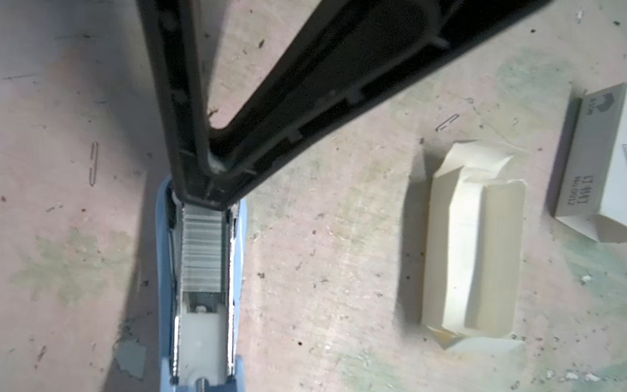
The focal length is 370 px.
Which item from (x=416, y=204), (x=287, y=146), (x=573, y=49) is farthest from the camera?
(x=573, y=49)

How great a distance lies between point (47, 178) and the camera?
9.7cm

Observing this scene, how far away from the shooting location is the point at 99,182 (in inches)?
4.08

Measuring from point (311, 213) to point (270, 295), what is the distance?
0.100 ft

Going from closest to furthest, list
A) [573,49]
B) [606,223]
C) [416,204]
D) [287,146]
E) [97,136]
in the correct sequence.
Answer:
[287,146], [97,136], [416,204], [606,223], [573,49]

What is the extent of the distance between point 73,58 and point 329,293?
109 mm

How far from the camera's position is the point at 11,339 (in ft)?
0.28

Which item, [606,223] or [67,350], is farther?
[606,223]

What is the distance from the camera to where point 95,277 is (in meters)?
0.10

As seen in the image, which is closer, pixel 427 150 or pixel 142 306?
pixel 142 306

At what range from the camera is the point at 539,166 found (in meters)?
0.18

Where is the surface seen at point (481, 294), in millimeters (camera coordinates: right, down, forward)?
(65, 38, 158)

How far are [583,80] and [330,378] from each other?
0.556 ft

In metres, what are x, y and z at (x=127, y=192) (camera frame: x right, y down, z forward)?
(-0.058, -0.001, 0.107)

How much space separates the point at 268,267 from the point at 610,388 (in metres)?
0.17

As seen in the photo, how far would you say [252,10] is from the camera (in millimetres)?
135

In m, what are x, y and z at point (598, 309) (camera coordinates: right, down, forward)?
(0.125, 0.050, 0.189)

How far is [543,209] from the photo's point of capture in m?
0.18

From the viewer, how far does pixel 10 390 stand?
0.08 m

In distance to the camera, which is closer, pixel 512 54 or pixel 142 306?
pixel 142 306

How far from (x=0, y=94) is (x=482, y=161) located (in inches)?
6.46

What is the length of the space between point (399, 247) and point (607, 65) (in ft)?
0.45

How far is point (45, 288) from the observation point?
92 mm
